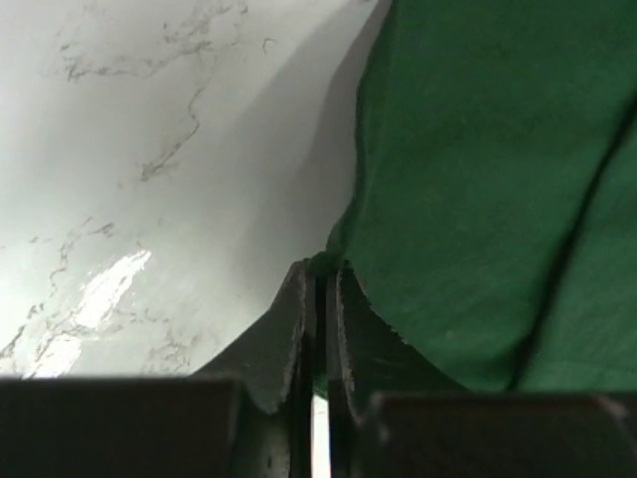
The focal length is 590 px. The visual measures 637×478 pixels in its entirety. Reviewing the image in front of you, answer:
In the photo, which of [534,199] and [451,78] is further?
[534,199]

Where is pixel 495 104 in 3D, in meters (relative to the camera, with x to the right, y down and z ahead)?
(0.059, -0.045, 0.195)

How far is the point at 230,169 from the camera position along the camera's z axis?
0.17 m

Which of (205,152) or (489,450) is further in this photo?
(205,152)

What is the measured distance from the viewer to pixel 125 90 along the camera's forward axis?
5.80 inches

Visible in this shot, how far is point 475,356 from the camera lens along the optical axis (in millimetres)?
228

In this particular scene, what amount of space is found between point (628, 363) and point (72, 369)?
231 mm

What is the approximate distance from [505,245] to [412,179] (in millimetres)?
50

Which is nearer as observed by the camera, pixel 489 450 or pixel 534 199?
pixel 489 450

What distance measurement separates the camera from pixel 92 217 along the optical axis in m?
0.16

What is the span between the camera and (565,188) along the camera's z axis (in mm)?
216

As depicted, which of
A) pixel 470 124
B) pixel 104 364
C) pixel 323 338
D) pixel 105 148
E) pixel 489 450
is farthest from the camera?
pixel 470 124

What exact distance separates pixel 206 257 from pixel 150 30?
0.07m

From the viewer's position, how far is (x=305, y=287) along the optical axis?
0.12 metres

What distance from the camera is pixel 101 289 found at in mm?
164

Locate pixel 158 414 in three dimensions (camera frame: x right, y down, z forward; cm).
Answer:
(-0.9, 1.0, 3.4)

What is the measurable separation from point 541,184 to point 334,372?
0.15 m

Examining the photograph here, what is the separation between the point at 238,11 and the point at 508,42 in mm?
92

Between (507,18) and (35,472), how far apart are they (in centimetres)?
19.1

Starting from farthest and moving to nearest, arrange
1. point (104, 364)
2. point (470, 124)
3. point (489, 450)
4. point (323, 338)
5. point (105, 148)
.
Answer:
point (470, 124) → point (104, 364) → point (105, 148) → point (323, 338) → point (489, 450)

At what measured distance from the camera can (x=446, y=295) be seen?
21.4cm

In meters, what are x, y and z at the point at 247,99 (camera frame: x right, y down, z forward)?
(-0.020, -0.039, 0.162)

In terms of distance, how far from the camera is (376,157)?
0.18 metres
